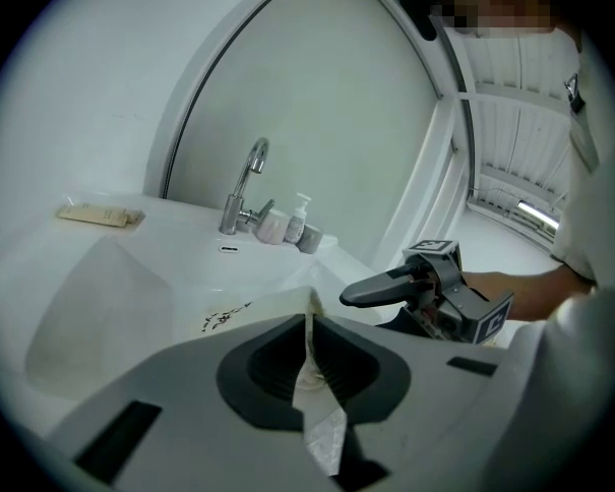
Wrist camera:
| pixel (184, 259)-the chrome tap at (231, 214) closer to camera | Pixel (184, 259). |
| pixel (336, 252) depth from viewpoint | 26.7 inches. |
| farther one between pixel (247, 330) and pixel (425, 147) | Pixel (425, 147). |
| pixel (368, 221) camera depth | 43.5 inches. |
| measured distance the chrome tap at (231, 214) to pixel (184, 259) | 6.5 inches. |
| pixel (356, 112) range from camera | 24.9 inches. |
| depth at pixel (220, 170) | 18.8 inches. |
